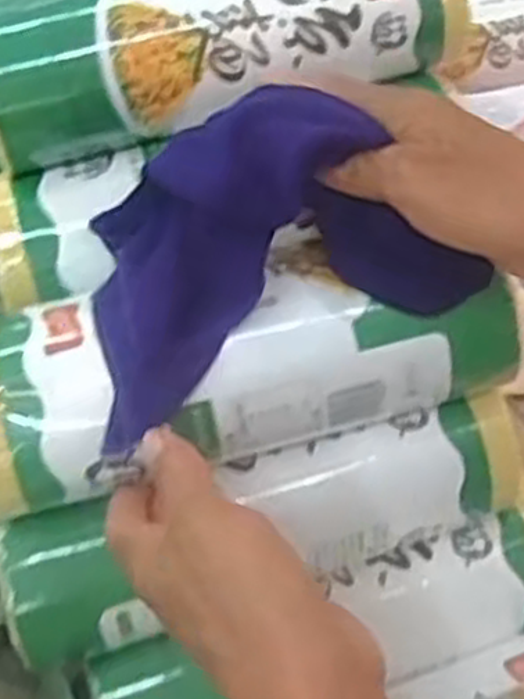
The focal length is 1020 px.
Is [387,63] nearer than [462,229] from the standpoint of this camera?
No

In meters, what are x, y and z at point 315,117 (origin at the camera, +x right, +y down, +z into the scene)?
(0.021, -0.091, 0.393)

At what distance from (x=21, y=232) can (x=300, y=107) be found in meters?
0.160

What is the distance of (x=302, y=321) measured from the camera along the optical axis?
1.410 ft

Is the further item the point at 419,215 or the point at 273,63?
the point at 273,63

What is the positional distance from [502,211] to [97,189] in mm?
207

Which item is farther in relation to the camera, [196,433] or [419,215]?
[196,433]

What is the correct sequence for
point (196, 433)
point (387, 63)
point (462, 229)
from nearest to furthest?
point (462, 229) < point (196, 433) < point (387, 63)

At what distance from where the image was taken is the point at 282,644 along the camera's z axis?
32.2cm

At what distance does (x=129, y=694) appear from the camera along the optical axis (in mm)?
503

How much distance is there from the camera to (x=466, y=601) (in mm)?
511

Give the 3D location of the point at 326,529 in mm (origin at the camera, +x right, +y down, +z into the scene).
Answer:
(30, 79, 477)

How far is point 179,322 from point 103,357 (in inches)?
1.41

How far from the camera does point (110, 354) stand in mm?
425

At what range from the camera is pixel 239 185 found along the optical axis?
0.401 meters

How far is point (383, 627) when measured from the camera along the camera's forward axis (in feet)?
1.660

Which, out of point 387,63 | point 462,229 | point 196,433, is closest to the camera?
point 462,229

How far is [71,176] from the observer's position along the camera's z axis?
1.585 ft

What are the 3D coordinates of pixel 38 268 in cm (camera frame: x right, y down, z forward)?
(-10.6, -3.9, 48.5)

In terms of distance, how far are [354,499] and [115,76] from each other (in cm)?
22.1

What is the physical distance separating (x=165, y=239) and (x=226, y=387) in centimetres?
6.6

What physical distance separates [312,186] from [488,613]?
0.764 feet

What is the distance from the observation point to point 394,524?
484mm
